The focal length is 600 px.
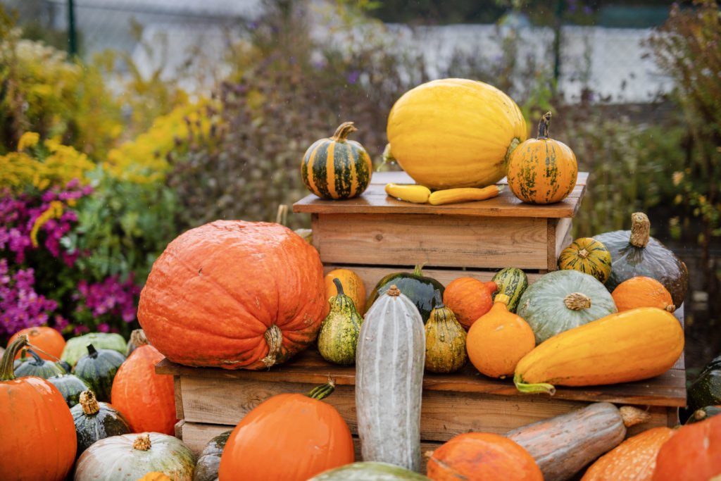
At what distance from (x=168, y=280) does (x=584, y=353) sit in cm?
150

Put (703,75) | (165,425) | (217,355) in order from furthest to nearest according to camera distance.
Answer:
(703,75) → (165,425) → (217,355)

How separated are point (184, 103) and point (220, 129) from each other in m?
1.21

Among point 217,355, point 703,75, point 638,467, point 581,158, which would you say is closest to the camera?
point 638,467

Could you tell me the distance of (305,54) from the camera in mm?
6379

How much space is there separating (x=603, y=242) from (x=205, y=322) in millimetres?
1873

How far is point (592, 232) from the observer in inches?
186

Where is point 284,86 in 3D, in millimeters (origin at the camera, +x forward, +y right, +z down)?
(5520, -698, -1422)

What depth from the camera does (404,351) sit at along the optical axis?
1.97 meters

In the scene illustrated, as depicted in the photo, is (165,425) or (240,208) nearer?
(165,425)

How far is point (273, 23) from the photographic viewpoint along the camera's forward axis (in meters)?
6.80

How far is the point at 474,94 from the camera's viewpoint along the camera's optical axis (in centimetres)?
255

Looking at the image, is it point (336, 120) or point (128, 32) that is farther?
point (128, 32)

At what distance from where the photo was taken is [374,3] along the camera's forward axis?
586 cm

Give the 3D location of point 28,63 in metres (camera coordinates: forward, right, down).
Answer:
(5.09, -2.82, -1.50)

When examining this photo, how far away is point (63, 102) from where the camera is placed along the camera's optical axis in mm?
5285

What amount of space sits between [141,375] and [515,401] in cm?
160

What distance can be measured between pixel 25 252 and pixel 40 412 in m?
2.29

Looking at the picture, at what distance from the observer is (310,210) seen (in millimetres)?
2682

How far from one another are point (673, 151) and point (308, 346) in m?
4.83

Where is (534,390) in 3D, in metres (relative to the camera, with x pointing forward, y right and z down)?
(1.96, 0.57, 0.49)

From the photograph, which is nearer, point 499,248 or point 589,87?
point 499,248

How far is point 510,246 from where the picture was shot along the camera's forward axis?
2.53 meters
